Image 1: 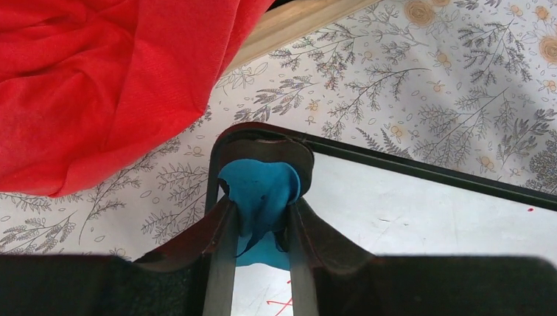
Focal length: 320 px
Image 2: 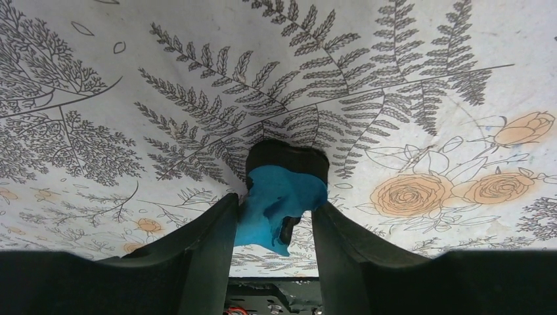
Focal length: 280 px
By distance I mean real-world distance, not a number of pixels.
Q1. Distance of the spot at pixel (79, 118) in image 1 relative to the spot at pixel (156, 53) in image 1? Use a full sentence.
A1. In the real scene, the spot at pixel (156, 53) in image 1 and the spot at pixel (79, 118) in image 1 are separated by 8.6 cm, point to point.

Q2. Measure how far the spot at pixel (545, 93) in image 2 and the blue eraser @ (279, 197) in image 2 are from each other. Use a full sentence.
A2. Going straight from the spot at pixel (545, 93) in image 2 to the blue eraser @ (279, 197) in image 2 covers 10.5 cm.

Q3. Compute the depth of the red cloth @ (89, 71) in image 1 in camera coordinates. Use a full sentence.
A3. Seen from the camera, the red cloth @ (89, 71) in image 1 lies at a depth of 24.3 cm.

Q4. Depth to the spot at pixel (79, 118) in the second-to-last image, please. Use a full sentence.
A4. Seen from the camera, the spot at pixel (79, 118) in the second-to-last image lies at a depth of 24.8 cm.

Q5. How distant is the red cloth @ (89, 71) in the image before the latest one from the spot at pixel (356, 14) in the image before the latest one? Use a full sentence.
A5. The estimated distance from the red cloth @ (89, 71) in the image before the latest one to the spot at pixel (356, 14) in the image before the latest one is 29.7 cm.

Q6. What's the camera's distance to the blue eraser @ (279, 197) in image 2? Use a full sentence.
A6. The blue eraser @ (279, 197) in image 2 appears at a camera distance of 12.6 cm.

